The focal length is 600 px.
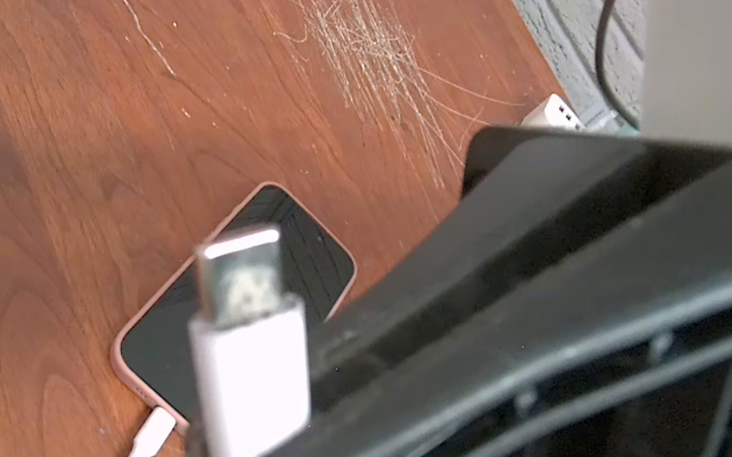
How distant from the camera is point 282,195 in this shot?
13.76 inches

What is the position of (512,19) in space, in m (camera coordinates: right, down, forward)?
(0.148, -0.198, 0.713)

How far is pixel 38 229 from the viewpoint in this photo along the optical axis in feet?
0.84

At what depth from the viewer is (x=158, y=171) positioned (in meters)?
0.31

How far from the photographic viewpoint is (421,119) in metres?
0.50

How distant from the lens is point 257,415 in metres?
0.06

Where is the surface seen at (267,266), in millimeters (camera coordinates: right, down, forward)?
(-10, 4, 60)

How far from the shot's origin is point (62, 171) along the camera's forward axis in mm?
279

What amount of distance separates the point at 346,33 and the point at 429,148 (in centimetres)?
10.4

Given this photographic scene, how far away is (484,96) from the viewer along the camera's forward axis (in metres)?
0.59

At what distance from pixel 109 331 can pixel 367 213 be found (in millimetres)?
195

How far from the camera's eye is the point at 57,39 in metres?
0.32

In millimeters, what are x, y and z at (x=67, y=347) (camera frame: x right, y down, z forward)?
(-125, 47, 236)

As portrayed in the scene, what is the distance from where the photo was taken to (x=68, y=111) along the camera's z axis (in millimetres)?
298

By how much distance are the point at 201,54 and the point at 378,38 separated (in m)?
0.18

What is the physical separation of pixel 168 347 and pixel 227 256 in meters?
0.22
